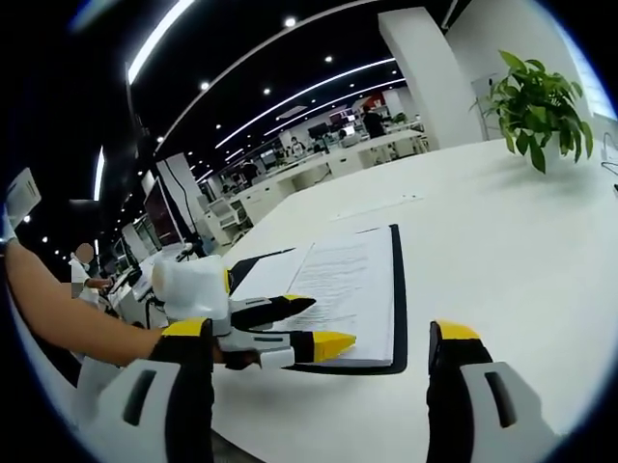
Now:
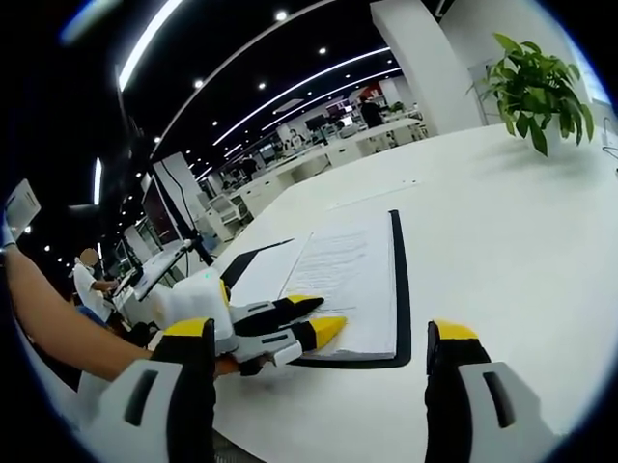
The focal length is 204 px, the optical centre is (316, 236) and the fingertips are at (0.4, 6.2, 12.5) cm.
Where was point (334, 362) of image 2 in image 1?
[332, 368]
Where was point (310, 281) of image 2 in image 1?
[311, 290]
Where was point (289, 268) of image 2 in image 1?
[290, 277]
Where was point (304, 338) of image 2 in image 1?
[302, 346]
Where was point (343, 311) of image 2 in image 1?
[343, 320]
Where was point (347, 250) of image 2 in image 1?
[347, 261]
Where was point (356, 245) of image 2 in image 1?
[357, 257]
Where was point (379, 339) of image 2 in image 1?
[377, 348]
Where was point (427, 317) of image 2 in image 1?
[428, 319]
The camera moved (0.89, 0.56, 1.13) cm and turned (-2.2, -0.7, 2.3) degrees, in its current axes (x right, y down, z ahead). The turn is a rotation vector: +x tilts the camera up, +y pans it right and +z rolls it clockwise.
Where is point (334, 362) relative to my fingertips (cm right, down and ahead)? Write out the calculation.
In image 1: (332, 368)
Lens distortion: too large to triangulate
Estimated depth: about 19.1 cm
Right of the camera: about 1.9 cm
Down from the camera: about 13.6 cm
Offset = (right, down, depth) - fingertips = (1.9, 13.6, 19.1) - (0.4, 6.2, 12.5) = (1.5, 7.4, 6.6) cm
Would the fingertips close on that exact spot? no
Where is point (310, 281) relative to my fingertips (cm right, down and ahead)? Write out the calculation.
In image 1: (311, 290)
Lens distortion: small
Corrected for the turn = (311, 290) rotated by (2.2, 0.7, -2.3) degrees = (316, 282)
Parallax in x = 316 - 310 = 6 px, too small to triangulate
Estimated depth: about 32.0 cm
Right of the camera = (x - centre x) * depth / focal length = (310 - 316) * 32.0 / 204 = -0.9 cm
Down from the camera = (y - centre y) * depth / focal length = (281 - 236) * 32.0 / 204 = 7.1 cm
Offset = (right, down, depth) - fingertips = (-0.9, 7.1, 32.0) - (0.4, 6.2, 12.5) = (-1.3, 0.9, 19.5) cm
Would the fingertips close on that exact spot? no
